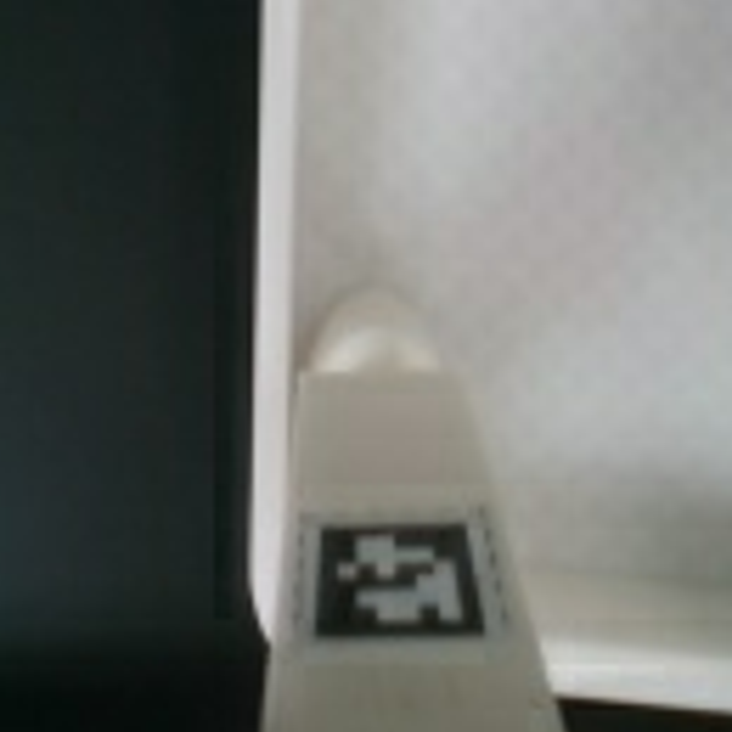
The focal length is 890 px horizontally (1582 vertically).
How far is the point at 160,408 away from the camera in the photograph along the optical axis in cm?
21.0

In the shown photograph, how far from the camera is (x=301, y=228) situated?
7.99 inches

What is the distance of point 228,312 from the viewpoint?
208mm

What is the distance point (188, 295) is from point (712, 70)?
0.400 feet

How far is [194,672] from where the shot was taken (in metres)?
0.22

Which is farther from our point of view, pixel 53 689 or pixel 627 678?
pixel 53 689

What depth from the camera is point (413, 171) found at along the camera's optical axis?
0.20 m

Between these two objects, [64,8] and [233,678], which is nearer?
[64,8]

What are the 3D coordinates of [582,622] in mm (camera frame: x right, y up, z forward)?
(49, -32, 200)

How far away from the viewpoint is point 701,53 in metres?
0.20

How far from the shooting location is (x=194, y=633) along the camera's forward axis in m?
0.22

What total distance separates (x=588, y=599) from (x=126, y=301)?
11.4 centimetres

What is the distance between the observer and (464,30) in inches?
7.81

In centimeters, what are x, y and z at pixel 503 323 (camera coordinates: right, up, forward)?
(3.2, 0.6, 20.7)

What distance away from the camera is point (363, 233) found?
0.20 meters

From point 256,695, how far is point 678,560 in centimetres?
10.5

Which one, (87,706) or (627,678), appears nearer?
(627,678)

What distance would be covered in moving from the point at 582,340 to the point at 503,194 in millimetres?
27

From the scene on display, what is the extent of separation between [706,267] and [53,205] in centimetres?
15.0

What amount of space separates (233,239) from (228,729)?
7.0 cm

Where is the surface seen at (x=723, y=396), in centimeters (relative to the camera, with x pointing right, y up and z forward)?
(8.4, -0.4, 21.0)
